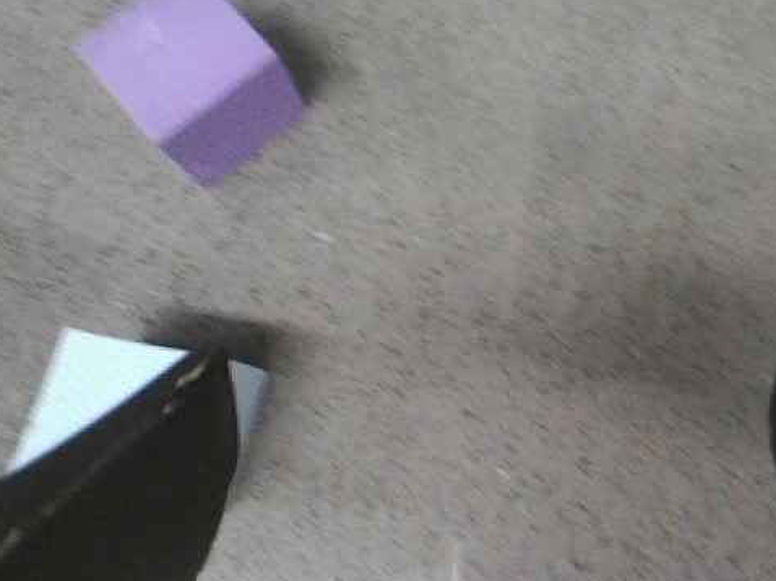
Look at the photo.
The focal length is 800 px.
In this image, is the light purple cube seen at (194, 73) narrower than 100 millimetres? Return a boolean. true
